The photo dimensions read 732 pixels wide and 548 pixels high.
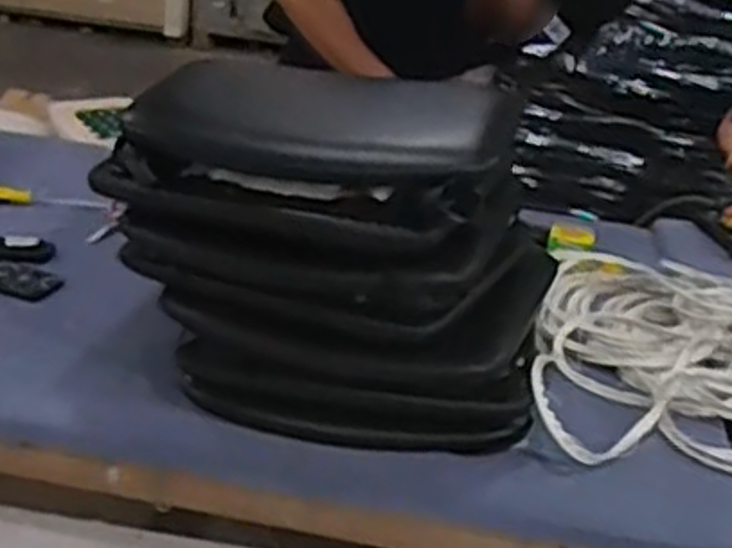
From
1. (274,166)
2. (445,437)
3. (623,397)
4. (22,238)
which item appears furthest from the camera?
(22,238)

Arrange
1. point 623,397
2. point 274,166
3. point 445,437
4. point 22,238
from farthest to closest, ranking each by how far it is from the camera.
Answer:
point 22,238, point 623,397, point 445,437, point 274,166

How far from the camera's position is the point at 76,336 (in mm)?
1395

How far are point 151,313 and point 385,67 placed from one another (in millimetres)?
636

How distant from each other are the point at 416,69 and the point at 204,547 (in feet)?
2.653

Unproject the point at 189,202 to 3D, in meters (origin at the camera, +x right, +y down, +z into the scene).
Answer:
(-0.195, -0.080, 1.140)

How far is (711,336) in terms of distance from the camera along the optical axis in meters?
1.471

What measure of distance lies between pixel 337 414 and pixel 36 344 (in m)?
0.408

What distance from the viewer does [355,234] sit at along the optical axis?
110.5 centimetres

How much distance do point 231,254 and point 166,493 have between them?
1.162ft

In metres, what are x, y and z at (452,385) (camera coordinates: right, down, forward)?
(0.098, 0.127, 1.193)

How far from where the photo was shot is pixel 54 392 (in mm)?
1275

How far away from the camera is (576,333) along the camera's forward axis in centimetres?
151.0

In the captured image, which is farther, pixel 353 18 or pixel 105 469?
pixel 353 18

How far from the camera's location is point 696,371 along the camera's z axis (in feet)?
4.677

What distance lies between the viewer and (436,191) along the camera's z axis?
1.085 meters

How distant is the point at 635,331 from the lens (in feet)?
5.032

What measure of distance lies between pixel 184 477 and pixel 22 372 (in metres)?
0.241

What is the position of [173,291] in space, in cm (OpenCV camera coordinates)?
(-22.6, 2.1, 120.8)

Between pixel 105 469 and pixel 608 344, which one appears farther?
pixel 608 344

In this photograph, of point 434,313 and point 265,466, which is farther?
point 265,466

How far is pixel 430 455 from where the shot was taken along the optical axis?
1.255 meters

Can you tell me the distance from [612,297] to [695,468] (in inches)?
16.00
